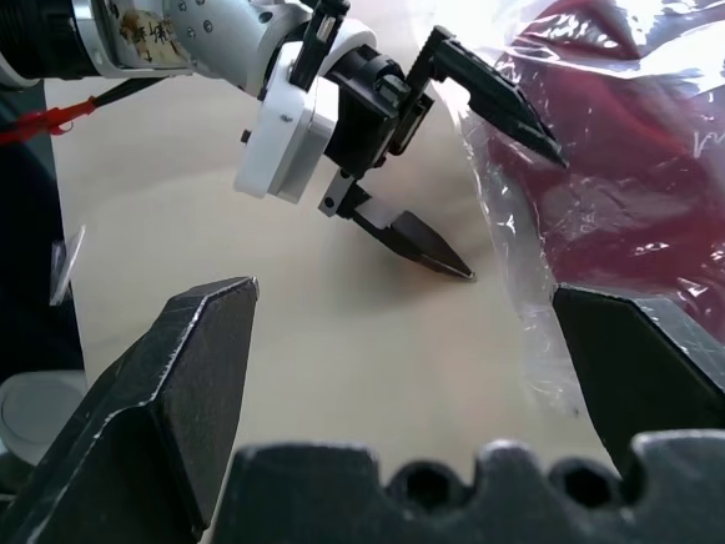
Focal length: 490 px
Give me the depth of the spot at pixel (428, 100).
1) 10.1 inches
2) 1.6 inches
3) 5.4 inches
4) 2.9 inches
1) 10.1 inches
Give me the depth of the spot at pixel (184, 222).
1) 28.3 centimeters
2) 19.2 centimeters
1) 28.3 centimeters
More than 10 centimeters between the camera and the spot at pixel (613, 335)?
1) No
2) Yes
1) No
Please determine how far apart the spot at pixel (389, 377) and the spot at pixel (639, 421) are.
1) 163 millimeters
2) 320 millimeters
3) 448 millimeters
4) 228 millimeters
1) 163 millimeters
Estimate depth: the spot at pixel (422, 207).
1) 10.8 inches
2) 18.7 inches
1) 10.8 inches
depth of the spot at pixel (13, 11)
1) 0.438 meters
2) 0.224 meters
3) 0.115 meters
2) 0.224 meters
